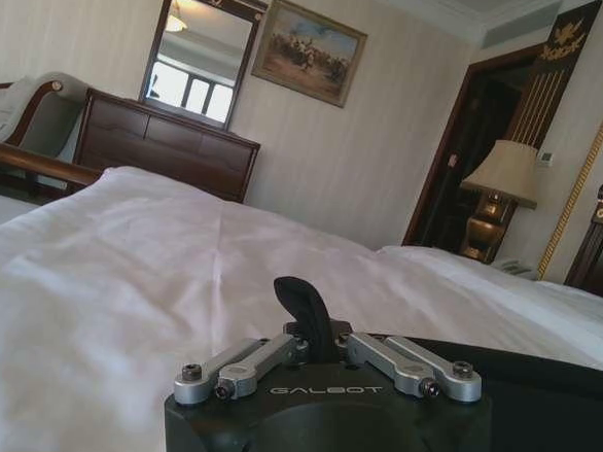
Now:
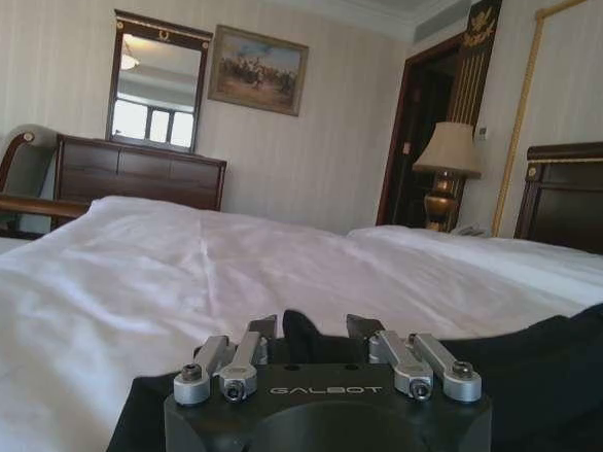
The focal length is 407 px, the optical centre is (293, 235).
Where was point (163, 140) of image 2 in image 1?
[198, 111]
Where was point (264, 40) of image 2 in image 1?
[321, 21]
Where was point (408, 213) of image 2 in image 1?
[442, 230]
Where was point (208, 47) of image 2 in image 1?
[260, 19]
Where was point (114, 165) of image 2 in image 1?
[142, 130]
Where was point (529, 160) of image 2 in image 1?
[600, 198]
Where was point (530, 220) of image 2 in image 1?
[588, 268]
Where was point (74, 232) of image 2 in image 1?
[57, 218]
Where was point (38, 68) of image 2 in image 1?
[80, 15]
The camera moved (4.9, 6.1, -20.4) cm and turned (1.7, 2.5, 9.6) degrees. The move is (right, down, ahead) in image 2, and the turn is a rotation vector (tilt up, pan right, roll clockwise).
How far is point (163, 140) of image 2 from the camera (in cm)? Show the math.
Same point in image 1: (198, 111)
Lens distortion: small
Without the rotation = (198, 111) rotated by (-1.7, -2.5, -9.6) degrees = (161, 142)
Shift in x = 161 - 163 = -2 px, too small to triangulate
Depth ≈ 335.0 cm
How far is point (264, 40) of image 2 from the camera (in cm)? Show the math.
Same point in image 1: (321, 21)
Lens distortion: small
Without the rotation = (321, 21) rotated by (-1.7, -2.5, -9.6) degrees = (268, 36)
Shift in x = 268 - 264 = 4 px, too small to triangulate
Depth ≈ 345.6 cm
